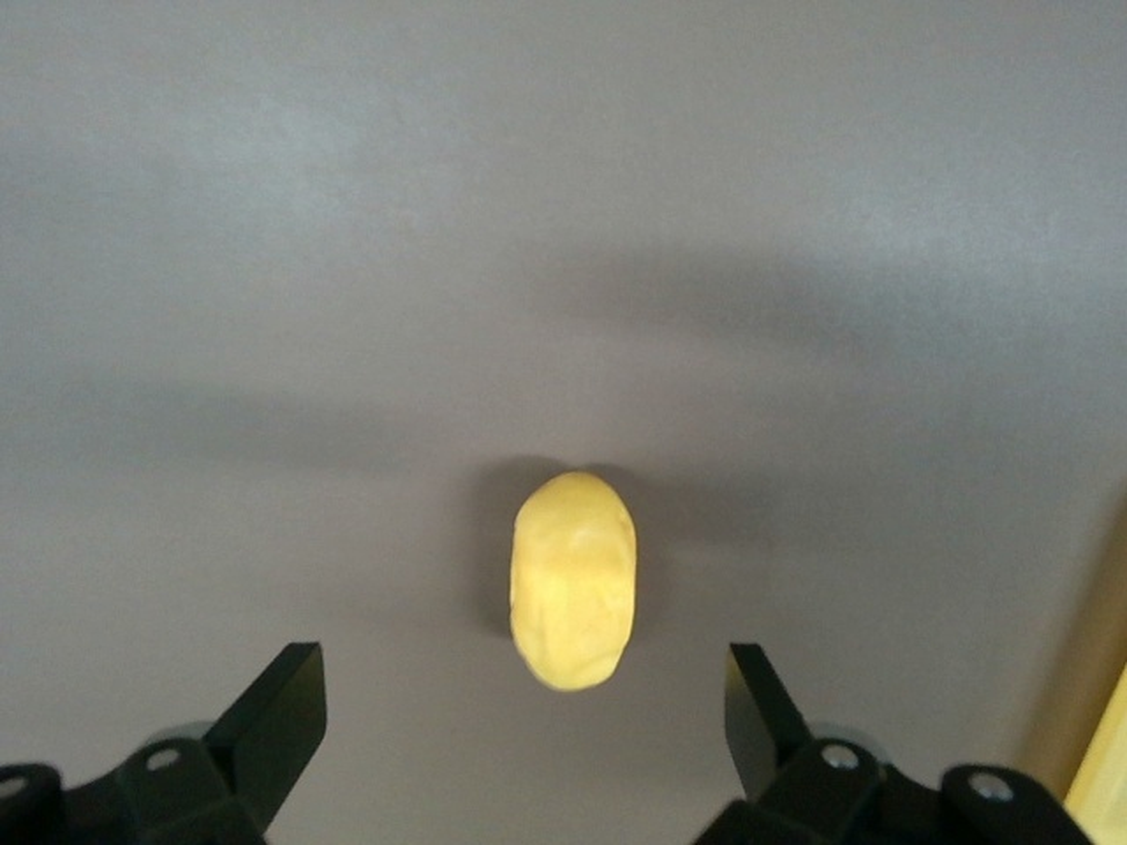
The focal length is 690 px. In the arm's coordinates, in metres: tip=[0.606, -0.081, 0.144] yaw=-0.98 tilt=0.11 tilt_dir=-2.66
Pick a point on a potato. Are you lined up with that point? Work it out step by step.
Potato: at (573, 536)
Where the gripper would land: (544, 547)
Gap right in the image ≈ 0.011 m
Gap up in the image ≈ 0.004 m
Image right, in the arm's axes = (cos(yaw), sin(yaw)) = (cos(-0.98), sin(-0.98)) = (0.557, -0.830)
Image up, in the arm's axes = (-sin(yaw), cos(yaw)) = (0.830, 0.557)
Move = gap right × image right + gap up × image up = 0.011 × (0.557, -0.830) + 0.004 × (0.830, 0.557) = (0.009, -0.007) m
New position = tip + move = (0.606, -0.081) + (0.009, -0.007) = (0.615, -0.088) m
Length of the move = √(0.009² + (-0.007)²) = 0.011 m
Lined up (within 0.02 m)? 0.011 < 0.02, so yes
